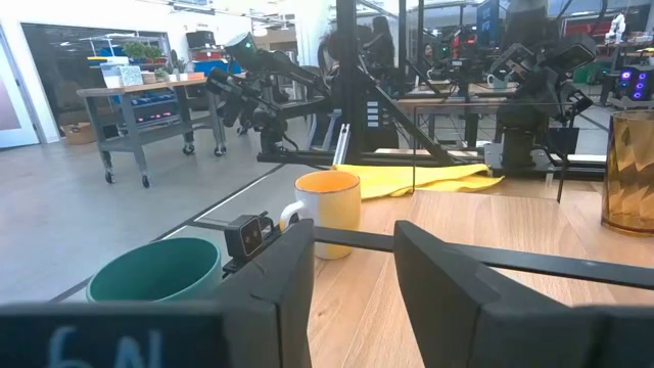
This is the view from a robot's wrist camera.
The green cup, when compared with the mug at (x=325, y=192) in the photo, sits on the left.
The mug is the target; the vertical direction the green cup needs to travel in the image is up.
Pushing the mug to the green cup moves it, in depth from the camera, closer
